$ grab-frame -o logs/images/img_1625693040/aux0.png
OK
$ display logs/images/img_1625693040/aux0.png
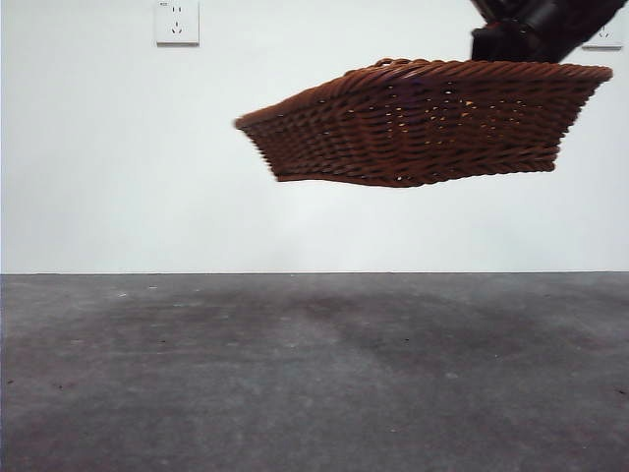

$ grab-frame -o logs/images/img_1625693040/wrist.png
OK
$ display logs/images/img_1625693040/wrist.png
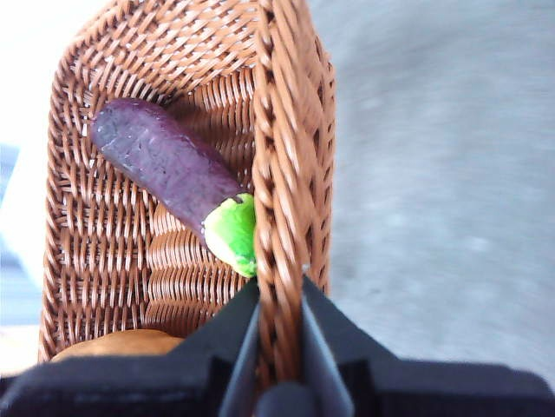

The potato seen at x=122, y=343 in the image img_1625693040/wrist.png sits 217 mm from the camera.
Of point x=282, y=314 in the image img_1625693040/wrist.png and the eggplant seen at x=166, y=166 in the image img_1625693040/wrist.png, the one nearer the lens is point x=282, y=314 in the image img_1625693040/wrist.png.
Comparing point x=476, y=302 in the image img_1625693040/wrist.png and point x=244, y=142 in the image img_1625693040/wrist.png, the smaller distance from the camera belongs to point x=244, y=142 in the image img_1625693040/wrist.png.
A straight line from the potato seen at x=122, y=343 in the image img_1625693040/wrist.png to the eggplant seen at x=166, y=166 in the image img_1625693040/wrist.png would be 102 mm long.
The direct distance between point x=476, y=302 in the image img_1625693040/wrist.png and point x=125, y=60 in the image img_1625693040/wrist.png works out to 282 mm.
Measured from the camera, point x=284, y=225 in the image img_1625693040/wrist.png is 112 mm away.
